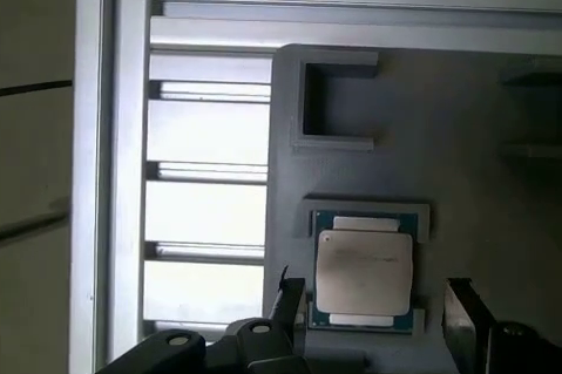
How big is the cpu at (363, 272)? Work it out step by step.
Physical size ≈ 5.2 cm
Edge pixels: (361, 328), (366, 214)
Apparent size = √((366 − 361)² + (328 − 214)²) = 114 px
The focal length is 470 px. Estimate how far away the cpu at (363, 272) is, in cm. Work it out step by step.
Distance from the camera = focal length × physical size ÷ apparent size = 470 × 5.2 ÷ 114 = 21.4 cm
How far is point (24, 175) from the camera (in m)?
1.067
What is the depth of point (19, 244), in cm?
106.9
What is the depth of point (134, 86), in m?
0.225
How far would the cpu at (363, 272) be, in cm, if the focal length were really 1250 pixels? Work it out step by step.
Distance from the camera = focal length × physical size ÷ apparent size = 1250 × 5.2 ÷ 114 = 57.0 cm
